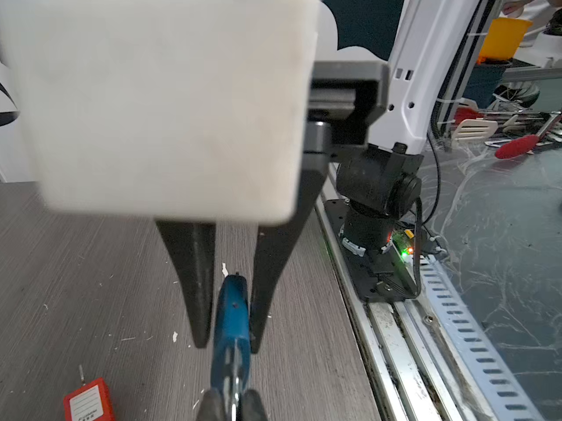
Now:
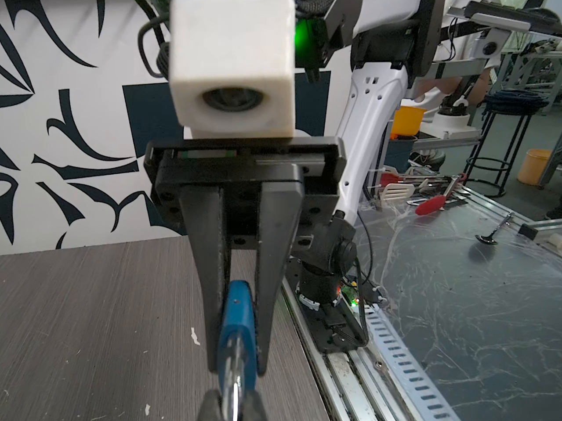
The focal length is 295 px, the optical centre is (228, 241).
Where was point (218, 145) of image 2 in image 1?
moved
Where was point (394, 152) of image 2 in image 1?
[478, 80]
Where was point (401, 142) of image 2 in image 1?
[489, 68]
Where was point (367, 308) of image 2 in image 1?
[421, 259]
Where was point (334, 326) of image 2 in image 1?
[380, 275]
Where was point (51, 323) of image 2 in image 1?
[87, 247]
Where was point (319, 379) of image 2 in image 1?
[357, 328]
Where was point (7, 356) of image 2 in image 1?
[46, 274]
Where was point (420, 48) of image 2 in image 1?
moved
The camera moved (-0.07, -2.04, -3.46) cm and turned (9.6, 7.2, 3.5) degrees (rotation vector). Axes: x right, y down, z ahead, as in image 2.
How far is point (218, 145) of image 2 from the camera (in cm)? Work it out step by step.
Match in image 1: it moved, so can't triangulate
Depth by eye ~ 14.6 cm
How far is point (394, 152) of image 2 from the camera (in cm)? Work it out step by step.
Match in image 1: (478, 80)
Lens distortion: small, but non-square pixels can throw off triangulation
Depth by eye ~ 84.2 cm
